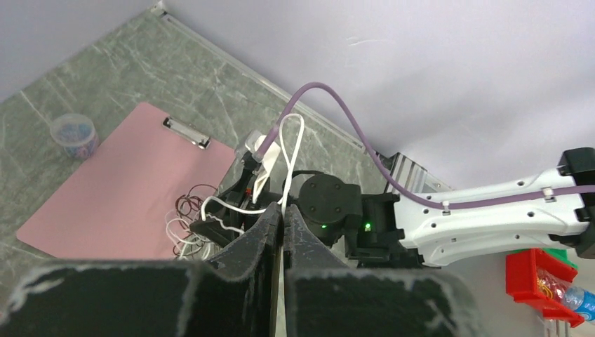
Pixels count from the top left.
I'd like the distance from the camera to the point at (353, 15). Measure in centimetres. Approx. 57.5cm.
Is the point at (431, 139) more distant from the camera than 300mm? Yes.
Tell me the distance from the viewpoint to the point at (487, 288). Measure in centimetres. Approx. 71.5cm.
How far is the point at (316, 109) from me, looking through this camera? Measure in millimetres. Approx. 790mm.
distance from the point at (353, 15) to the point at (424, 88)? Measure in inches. Approx. 8.3in.
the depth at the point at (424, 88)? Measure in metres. Approx. 0.629m.
